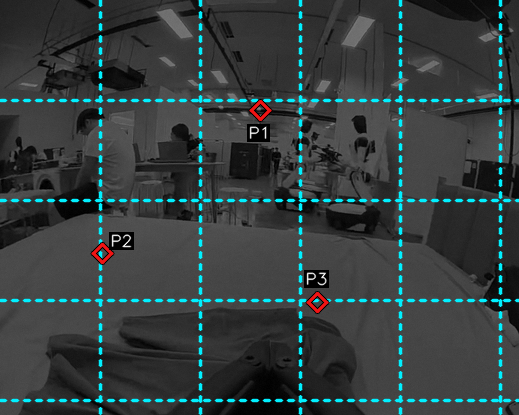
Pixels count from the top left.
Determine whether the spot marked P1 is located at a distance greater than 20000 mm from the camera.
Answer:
no
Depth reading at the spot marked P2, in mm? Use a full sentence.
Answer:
From the lens, the spot marked P2 is about 698 mm away.
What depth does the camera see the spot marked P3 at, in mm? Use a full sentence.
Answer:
Along the camera's viewing axis, the spot marked P3 is 524 mm out.
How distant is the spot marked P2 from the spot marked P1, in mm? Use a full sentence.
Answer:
The segment joining the spot marked P1 and the spot marked P2 has a length of 8107 mm.
